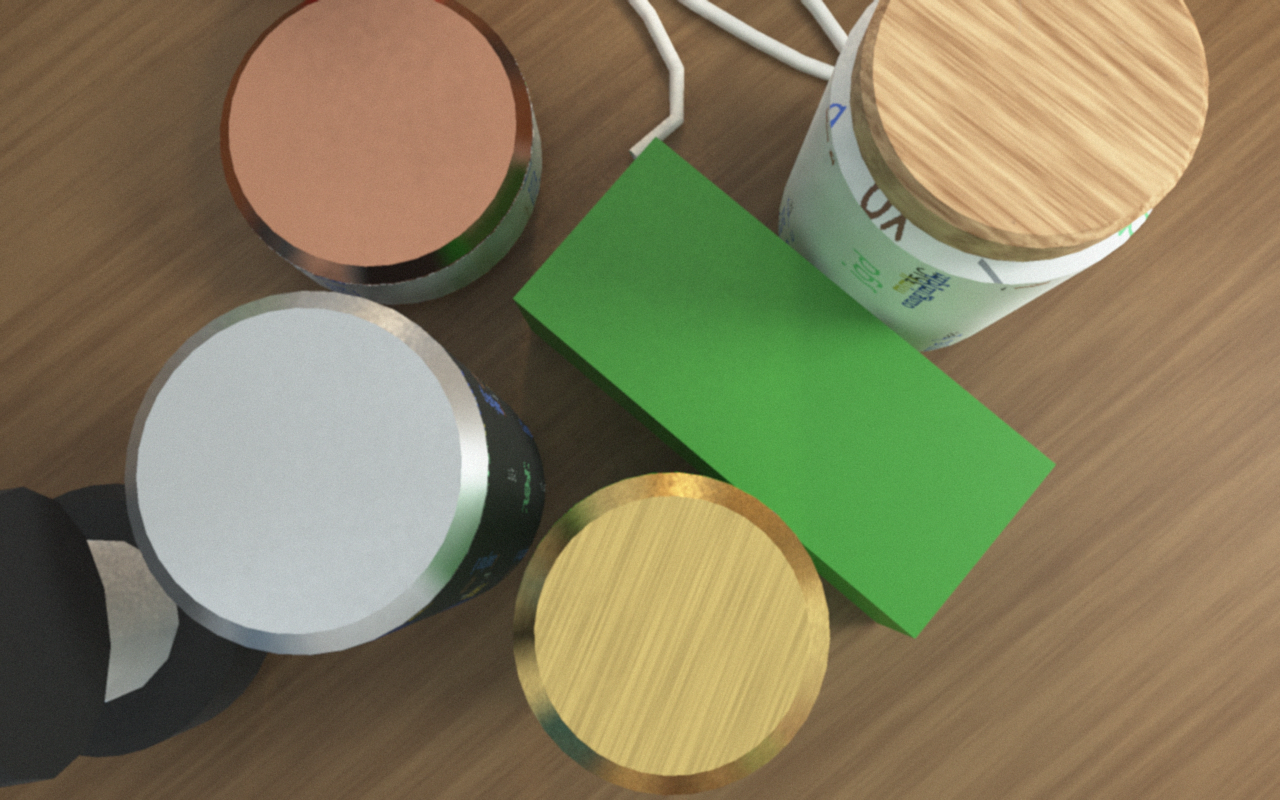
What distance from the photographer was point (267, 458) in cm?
19.4

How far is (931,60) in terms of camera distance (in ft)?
0.686

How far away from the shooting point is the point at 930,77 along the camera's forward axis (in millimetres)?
209

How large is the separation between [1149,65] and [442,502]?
6.18 inches

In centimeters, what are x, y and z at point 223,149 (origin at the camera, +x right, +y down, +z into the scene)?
(-11.2, -6.7, 29.3)

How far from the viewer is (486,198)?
289mm

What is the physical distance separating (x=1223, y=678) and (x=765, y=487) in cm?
15.0

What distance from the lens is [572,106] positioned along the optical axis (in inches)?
12.91

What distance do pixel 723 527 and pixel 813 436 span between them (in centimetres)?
9.7

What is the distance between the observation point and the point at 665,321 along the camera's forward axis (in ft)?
0.902

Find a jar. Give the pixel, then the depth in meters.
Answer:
[991, 151], 0.207 meters

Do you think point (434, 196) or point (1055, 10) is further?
point (434, 196)

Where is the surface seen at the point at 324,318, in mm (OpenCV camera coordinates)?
(-57, -15, 197)

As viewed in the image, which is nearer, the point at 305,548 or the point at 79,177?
the point at 305,548

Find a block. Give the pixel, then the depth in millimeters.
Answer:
[782, 388], 273 millimeters

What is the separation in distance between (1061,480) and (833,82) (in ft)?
0.485

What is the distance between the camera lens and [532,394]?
0.318m

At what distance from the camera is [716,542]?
180 mm

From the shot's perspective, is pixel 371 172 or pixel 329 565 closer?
pixel 329 565
